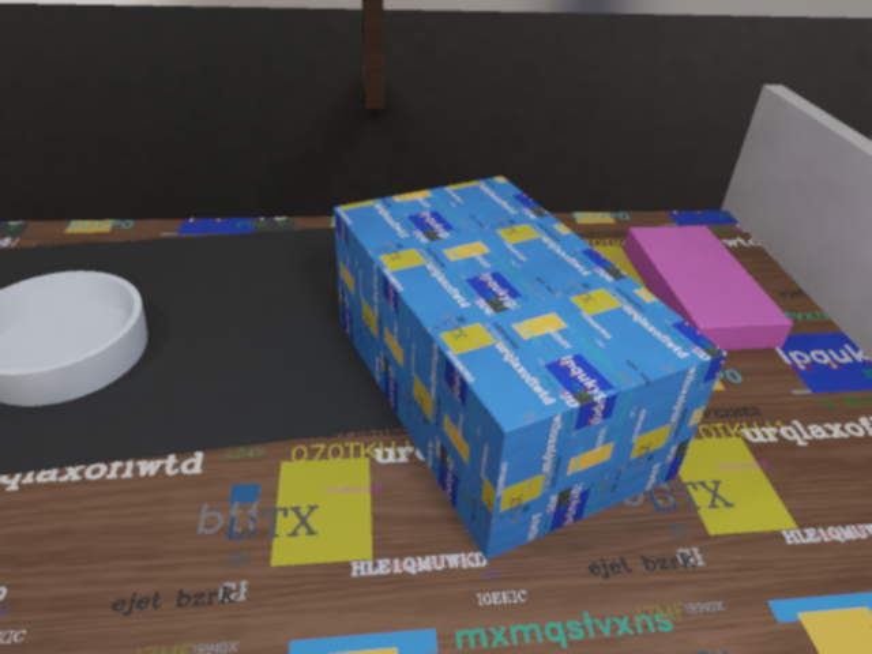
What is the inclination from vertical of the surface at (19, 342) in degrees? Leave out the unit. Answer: 90
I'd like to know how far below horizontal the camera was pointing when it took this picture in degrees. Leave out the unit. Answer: 38
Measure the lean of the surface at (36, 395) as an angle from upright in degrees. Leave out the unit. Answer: 6
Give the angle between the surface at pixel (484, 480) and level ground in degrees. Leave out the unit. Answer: 90
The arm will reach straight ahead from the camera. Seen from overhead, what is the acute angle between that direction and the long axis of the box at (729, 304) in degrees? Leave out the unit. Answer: 9
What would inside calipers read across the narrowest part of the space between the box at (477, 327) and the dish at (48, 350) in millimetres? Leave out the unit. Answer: 152
